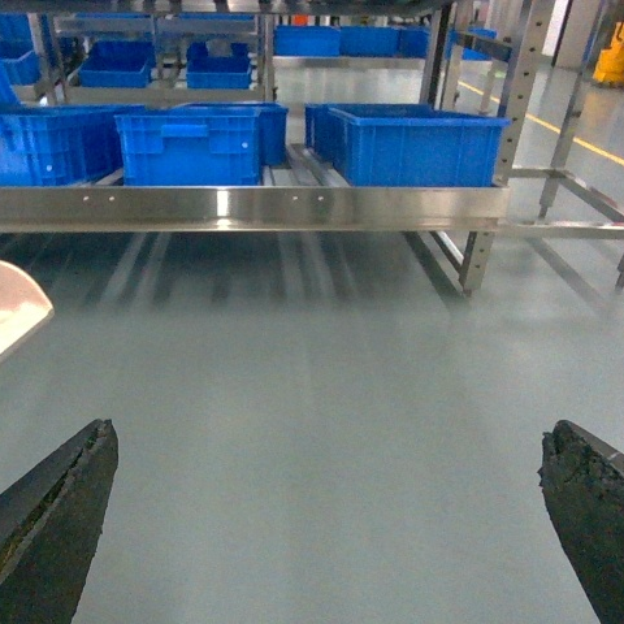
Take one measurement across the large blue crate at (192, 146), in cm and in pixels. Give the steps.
Physical size: about 30.3 cm
Opposite edges: (122, 146), (258, 146)
Apparent size = 258 - 122 = 136 px
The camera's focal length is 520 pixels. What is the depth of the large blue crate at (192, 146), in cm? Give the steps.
Distance = focal length * physical size / apparent size = 520 * 30.3 / 136 = 115.9 cm
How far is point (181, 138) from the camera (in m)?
1.160
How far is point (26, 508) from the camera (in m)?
0.073
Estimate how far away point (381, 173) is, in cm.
118.8
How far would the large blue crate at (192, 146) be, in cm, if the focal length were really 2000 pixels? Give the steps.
Distance = focal length * physical size / apparent size = 2000 * 30.3 / 136 = 445.6 cm
